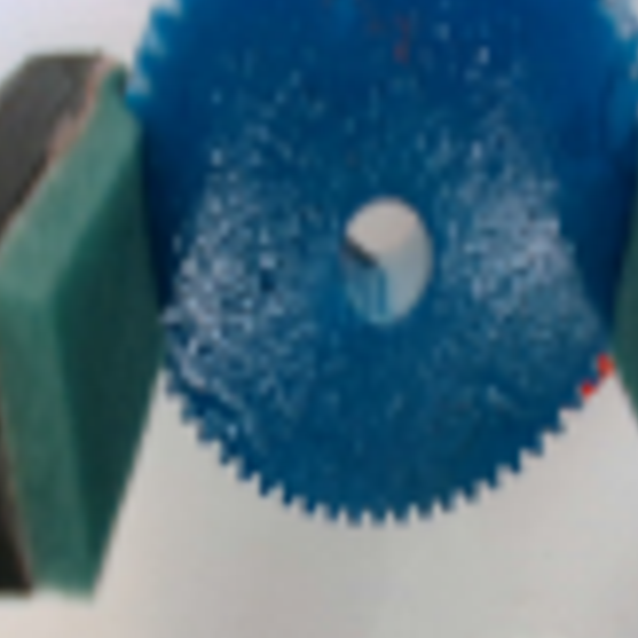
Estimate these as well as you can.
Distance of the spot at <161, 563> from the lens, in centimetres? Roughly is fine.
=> 39 cm
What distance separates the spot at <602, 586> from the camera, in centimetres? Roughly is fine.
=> 42 cm
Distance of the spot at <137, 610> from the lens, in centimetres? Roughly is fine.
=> 40 cm
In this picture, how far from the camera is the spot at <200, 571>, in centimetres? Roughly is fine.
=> 39 cm
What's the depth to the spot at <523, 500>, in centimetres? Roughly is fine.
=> 38 cm
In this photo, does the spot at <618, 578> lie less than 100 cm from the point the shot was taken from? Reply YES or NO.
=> YES
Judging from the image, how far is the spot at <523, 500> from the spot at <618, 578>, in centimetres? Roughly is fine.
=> 14 cm
